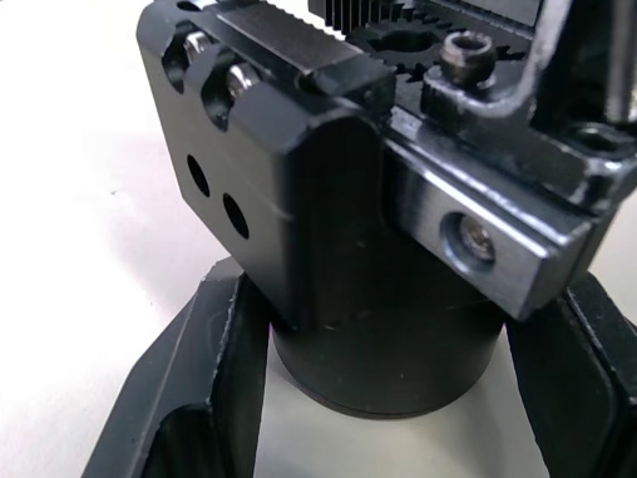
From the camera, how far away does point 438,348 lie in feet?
0.243

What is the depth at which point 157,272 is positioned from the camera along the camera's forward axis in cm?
11.4

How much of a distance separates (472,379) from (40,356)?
0.086 metres

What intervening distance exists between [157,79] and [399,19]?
0.120 feet

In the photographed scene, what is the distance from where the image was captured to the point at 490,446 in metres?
0.088

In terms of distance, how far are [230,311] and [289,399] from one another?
0.034 m

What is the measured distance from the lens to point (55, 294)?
0.112 meters

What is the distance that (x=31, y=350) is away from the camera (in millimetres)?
102

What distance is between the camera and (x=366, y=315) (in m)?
0.069

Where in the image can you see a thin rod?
(627, 23)

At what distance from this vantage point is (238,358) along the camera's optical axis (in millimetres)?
66

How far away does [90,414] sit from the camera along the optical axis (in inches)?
3.66

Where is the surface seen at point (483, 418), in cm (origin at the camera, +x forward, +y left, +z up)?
(9.2, -3.1, -3.4)

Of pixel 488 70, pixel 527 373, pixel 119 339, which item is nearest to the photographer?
pixel 488 70

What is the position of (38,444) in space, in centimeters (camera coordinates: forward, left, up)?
(8.9, 5.0, -3.6)

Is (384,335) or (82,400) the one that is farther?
(82,400)

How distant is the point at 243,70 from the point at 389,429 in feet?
0.223

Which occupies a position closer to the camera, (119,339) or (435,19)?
(435,19)
